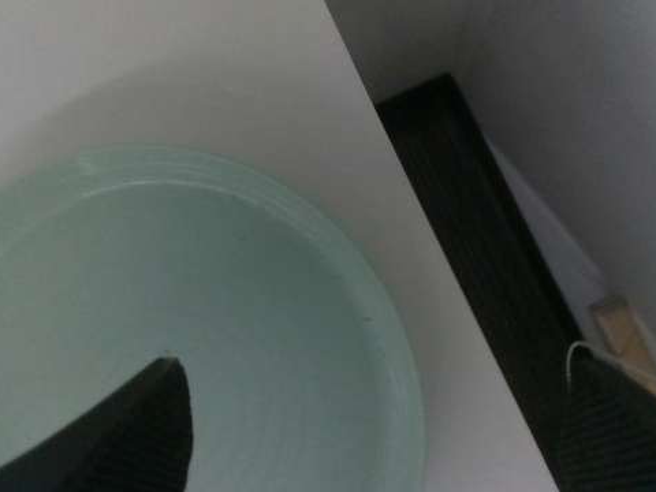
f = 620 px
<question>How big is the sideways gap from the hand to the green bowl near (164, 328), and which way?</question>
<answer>The left/right displacement of the green bowl near (164, 328) relative to the tool tip is 69 millimeters left.</answer>
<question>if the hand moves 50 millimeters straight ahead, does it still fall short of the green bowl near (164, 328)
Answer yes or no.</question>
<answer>Yes.</answer>
